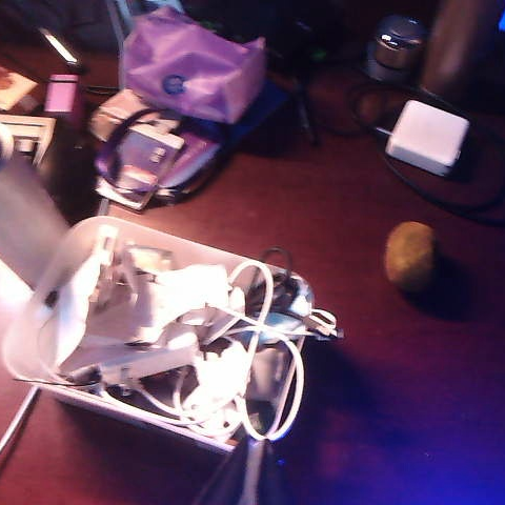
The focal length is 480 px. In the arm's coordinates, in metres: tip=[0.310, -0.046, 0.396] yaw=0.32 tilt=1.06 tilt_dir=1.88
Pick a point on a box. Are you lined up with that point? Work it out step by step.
Box: pixel (34, 316)
Where the gripper would land if it went straight down: below the image
Error right in the image ≈ -0.203 m
Error up in the image ≈ 0.144 m
Image right, in the arm's axes = (cos(yaw), sin(yaw)) = (cos(0.32), sin(0.32)) = (0.949, 0.315)
Image up, in the arm's axes = (-sin(yaw), cos(yaw)) = (-0.315, 0.949)
Move = error right * image right + error up * image up = -0.203 * (0.949, 0.315) + 0.144 * (-0.315, 0.949) = (-0.238, 0.073) m
Target = tip + move = (0.310, -0.046) + (-0.238, 0.073) = (0.072, 0.027) m
Distance to move = sqrt((-0.238)^2 + 0.073^2) = 0.249 m
Lined up (within 0.02 m)? 0.249 >= 0.02, so no
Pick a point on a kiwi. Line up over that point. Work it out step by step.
Kiwi: pixel (410, 256)
Where the gripper would land if it went straight down: below the image
Error right in the image ≈ 0.125 m
Error up in the image ≈ 0.230 m
Image right, in the arm's axes = (cos(yaw), sin(yaw)) = (cos(0.32), sin(0.32)) = (0.949, 0.315)
Image up, in the arm's axes = (-sin(yaw), cos(yaw)) = (-0.315, 0.949)
Move = error right * image right + error up * image up = 0.125 * (0.949, 0.315) + 0.230 * (-0.315, 0.949) = (0.046, 0.258) m
Target = tip + move = (0.310, -0.046) + (0.046, 0.258) = (0.356, 0.212) m
Distance to move = sqrt(0.046^2 + 0.258^2) = 0.262 m
Lined up to begin with (within 0.02 m)? 0.262 >= 0.02, so no
